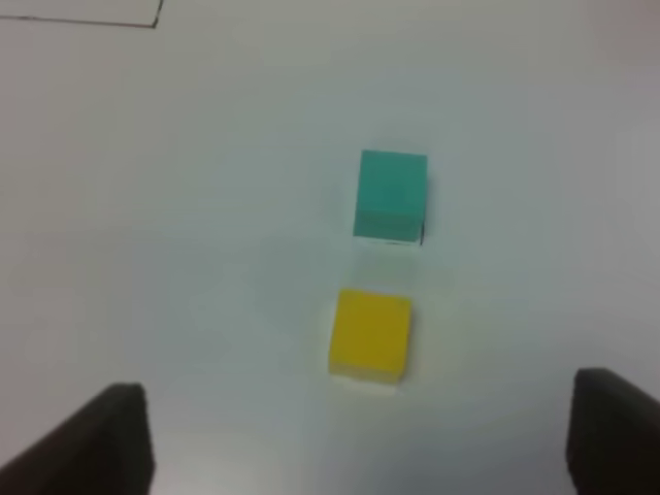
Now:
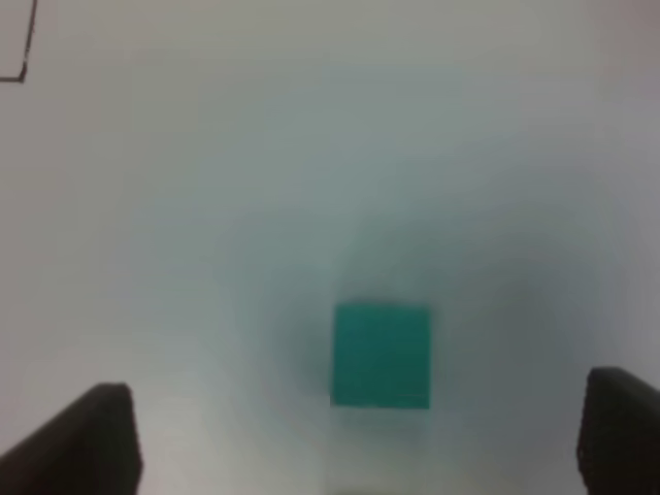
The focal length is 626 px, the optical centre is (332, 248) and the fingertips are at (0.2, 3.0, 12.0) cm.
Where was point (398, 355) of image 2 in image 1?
[403, 184]
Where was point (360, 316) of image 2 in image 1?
[379, 157]
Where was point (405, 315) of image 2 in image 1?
[409, 159]
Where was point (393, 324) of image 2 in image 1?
[401, 164]
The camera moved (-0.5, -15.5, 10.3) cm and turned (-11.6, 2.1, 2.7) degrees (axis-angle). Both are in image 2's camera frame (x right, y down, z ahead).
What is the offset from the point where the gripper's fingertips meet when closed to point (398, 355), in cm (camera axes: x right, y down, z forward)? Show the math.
In image 1: (403, 184)
Lens distortion: small
With the camera's turn undone = (403, 184) rotated by (11.6, -2.1, -2.7) degrees = (376, 49)
Parallax in y = 49 - 355 = -306 px
Pixels from centre = 49 - 248 = -199 px
Depth = (focal length × move down - pixels from centre × move ahead) / parallax = (626 × (-15.5) - (-199) × 10.3) / (-306) = (-9703 - (-2049.7)) / (-306) = -7653.3 / (-306) = 25.0 cm
Right of the camera = (x - centre x) × depth / focal length = (398 - 332) × 25.0 / 626 = 2.6 cm
Down from the camera = (y - centre y) × depth / focal length = (355 - 248) × 25.0 / 626 = 4.3 cm
From the fingertips = (right, down, depth) - fingertips = (2.6, 4.3, 25.0) - (0.2, 3.0, 12.0) = (2.4, 1.3, 13.0) cm
Is that point where the fingertips would close? no
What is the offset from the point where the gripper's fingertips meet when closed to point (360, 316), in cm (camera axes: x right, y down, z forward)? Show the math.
In image 1: (379, 157)
Lens distortion: small
With the camera's turn undone = (379, 157) rotated by (11.6, -2.1, -2.7) degrees = (350, 20)
Parallax in y = 20 - 316 = -296 px
Pixels from centre = 20 - 248 = -228 px
Depth = (focal length × move down - pixels from centre × move ahead) / parallax = (626 × (-15.5) - (-228) × 10.3) / (-296) = (-9703 - (-2348.4)) / (-296) = -7354.6 / (-296) = 24.8 cm
Right of the camera = (x - centre x) × depth / focal length = (360 - 332) × 24.8 / 626 = 1.1 cm
Down from the camera = (y - centre y) × depth / focal length = (316 - 248) × 24.8 / 626 = 2.7 cm
From the fingertips = (right, down, depth) - fingertips = (1.1, 2.7, 24.8) - (0.2, 3.0, 12.0) = (0.9, -0.3, 12.8) cm
Is that point where the fingertips would close? no
